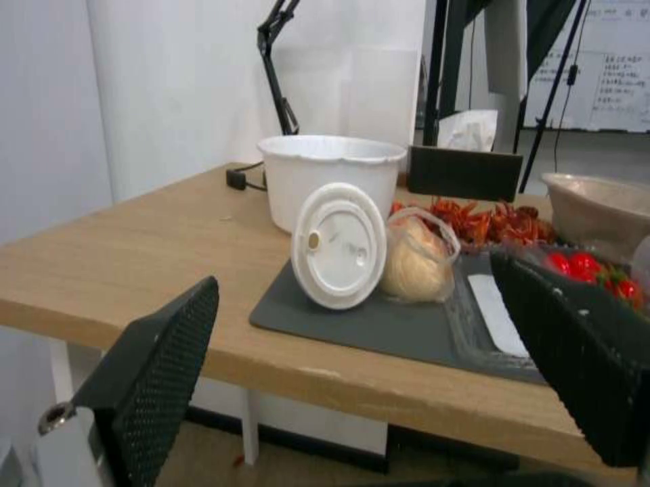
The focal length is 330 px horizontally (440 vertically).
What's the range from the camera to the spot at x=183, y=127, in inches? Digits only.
35.8
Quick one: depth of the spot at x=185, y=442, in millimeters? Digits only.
1108
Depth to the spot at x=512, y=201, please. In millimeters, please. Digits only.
695
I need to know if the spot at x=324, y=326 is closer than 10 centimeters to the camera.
No.
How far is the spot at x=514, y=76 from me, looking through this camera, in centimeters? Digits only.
119.1
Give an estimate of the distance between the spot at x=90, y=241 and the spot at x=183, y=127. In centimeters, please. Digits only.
56.6
